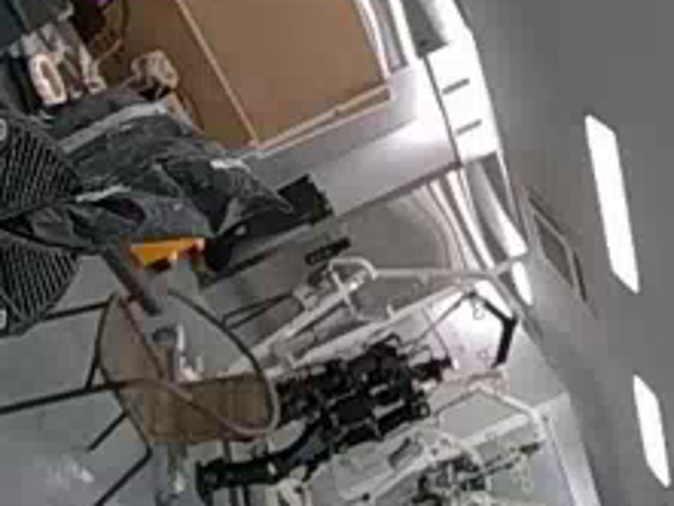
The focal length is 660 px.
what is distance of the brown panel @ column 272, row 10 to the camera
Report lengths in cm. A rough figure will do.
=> about 368 centimetres
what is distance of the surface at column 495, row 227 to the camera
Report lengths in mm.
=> about 5665 millimetres
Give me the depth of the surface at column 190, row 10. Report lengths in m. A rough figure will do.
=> about 3.54 metres
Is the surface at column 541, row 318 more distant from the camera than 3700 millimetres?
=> yes
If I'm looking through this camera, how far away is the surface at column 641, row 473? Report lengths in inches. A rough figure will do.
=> about 252 inches
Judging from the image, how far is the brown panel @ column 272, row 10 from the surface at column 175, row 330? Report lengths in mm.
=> about 1866 millimetres
